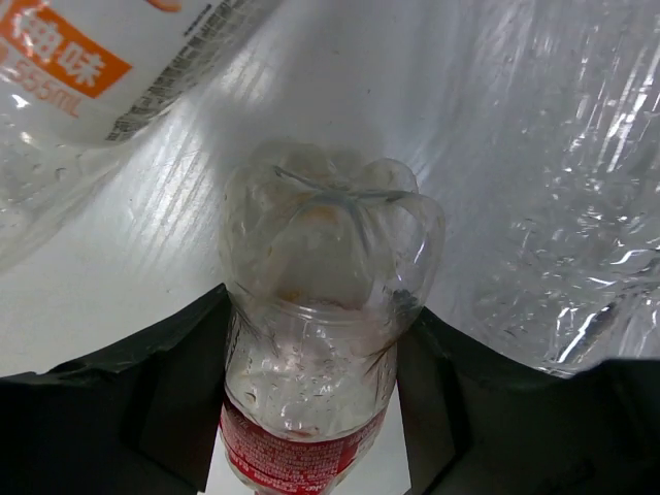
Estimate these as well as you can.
At what distance from the camera does the point at (564, 323) appear? Reply in plain English. Answer: The z-distance from the camera to the point at (564, 323) is 177 mm.
Who's farther from the camera here, the point at (429, 323) or the point at (545, 257)? Reply in plain English. Answer: Of the point at (429, 323) and the point at (545, 257), the one farther from the camera is the point at (545, 257).
the depth at the point at (250, 93)? Reply in plain English. Answer: Measured from the camera, the point at (250, 93) is 126 mm away.
I'd like to know the distance between the point at (429, 323) and the point at (564, 323). Reply in plain English. Answer: Measured point to point, the point at (429, 323) and the point at (564, 323) are 107 mm apart.
What's the camera-distance offset of the point at (269, 402) beyond the point at (428, 365)? Reply in plain English. Answer: The point at (269, 402) sits deeper in the scene than the point at (428, 365), by 33 mm.
What is the distance between the camera and the point at (303, 87)? Reply in plain English. Answer: The image puts the point at (303, 87) at a depth of 126 mm.
